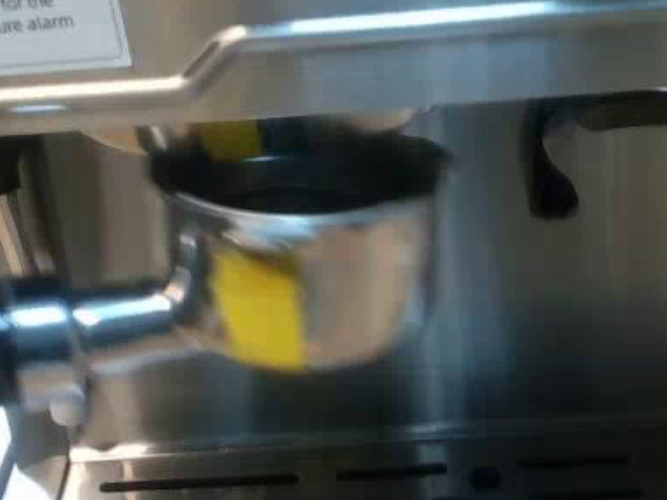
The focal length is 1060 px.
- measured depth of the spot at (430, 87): 18.0 centimetres
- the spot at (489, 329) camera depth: 34.3 centimetres
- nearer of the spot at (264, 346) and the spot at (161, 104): the spot at (161, 104)
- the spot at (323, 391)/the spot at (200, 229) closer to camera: the spot at (200, 229)
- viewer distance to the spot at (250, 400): 35.6 centimetres
